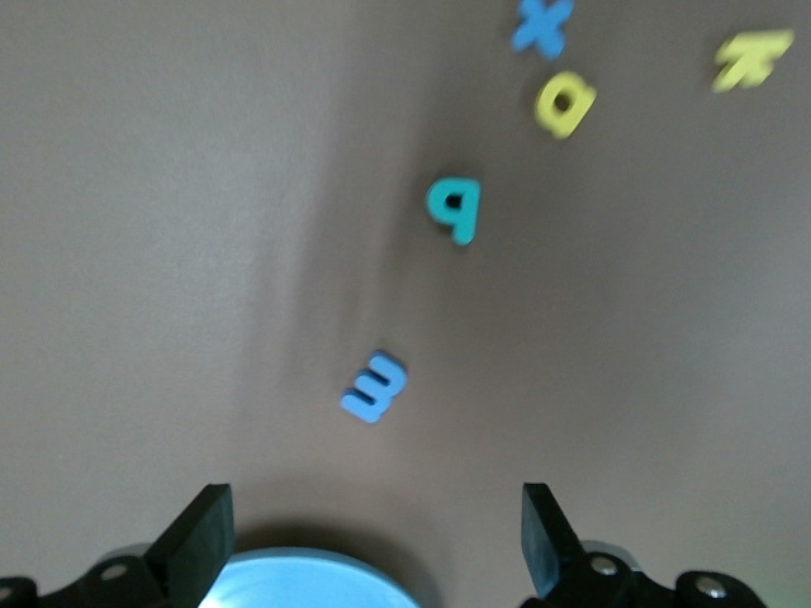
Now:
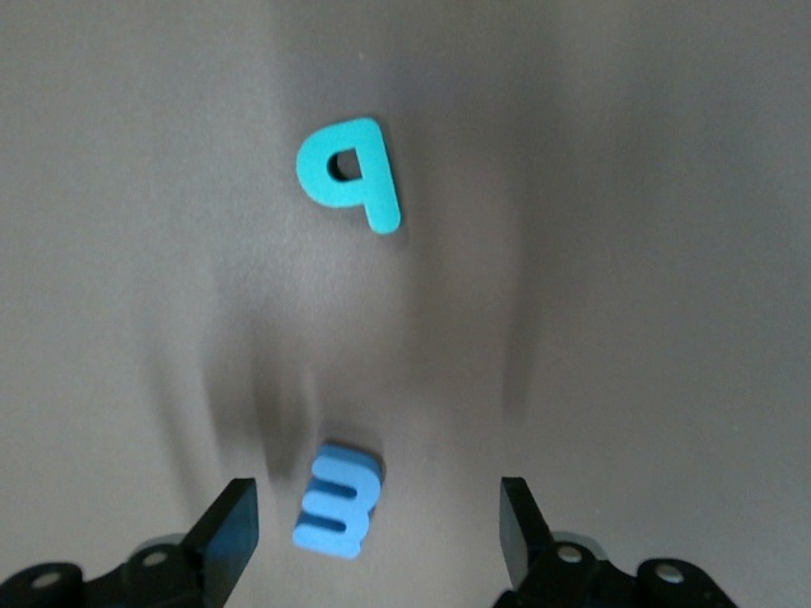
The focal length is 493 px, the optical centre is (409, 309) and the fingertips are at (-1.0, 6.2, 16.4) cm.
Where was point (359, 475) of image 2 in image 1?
[394, 374]
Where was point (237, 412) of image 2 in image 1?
[319, 314]
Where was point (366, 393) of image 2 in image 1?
[413, 328]
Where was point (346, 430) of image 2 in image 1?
[393, 346]
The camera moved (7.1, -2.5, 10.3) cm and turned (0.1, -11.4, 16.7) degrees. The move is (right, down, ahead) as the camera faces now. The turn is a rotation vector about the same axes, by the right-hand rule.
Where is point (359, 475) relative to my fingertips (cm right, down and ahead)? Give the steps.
In image 1: (394, 374)
Lens distortion: small
Corrected for the turn = (394, 374) rotated by (-0.1, 11.4, -16.7) degrees = (511, 363)
Shift in x = 511 − 359 = 152 px
Pixels from centre = 511 − 409 = 102 px
Depth = (focal length × move right − pixels from centre × move ahead) / shift = (493 × 7.1 − 102 × 10.3) / 152 = (3500.3 − 1050.6) / 152 = 2449.7 / 152 = 16.1 cm
Right of the camera = (x − centre x) × depth / focal length = (359 − 409) × 16.1 / 493 = -1.6 cm
Down from the camera = (y − centre y) × depth / focal length = (475 − 309) × 16.1 / 493 = 5.4 cm
From the fingertips = (right, down, depth) − fingertips = (-1.6, 5.4, 16.1) − (-1.0, 6.2, 16.4) = (-0.6, -0.8, -0.3) cm
Between the fingers? yes
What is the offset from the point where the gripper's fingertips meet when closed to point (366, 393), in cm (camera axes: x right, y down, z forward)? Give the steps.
In image 1: (413, 328)
Lens distortion: small
Corrected for the turn = (413, 328) rotated by (-0.1, 11.4, -16.7) degrees = (517, 313)
Shift in x = 517 − 366 = 151 px
Pixels from centre = 517 − 409 = 108 px
Depth = (focal length × move right − pixels from centre × move ahead) / shift = (493 × 7.1 − 108 × 10.3) / 151 = (3500.3 − 1112.4) / 151 = 2387.9 / 151 = 15.8 cm
Right of the camera = (x − centre x) × depth / focal length = (366 − 409) × 15.8 / 493 = -1.4 cm
Down from the camera = (y − centre y) × depth / focal length = (393 − 309) × 15.8 / 493 = 2.7 cm
From the fingertips = (right, down, depth) − fingertips = (-1.4, 2.7, 15.8) − (-1.0, 6.2, 16.4) = (-0.4, -3.5, -0.6) cm
Between the fingers? no
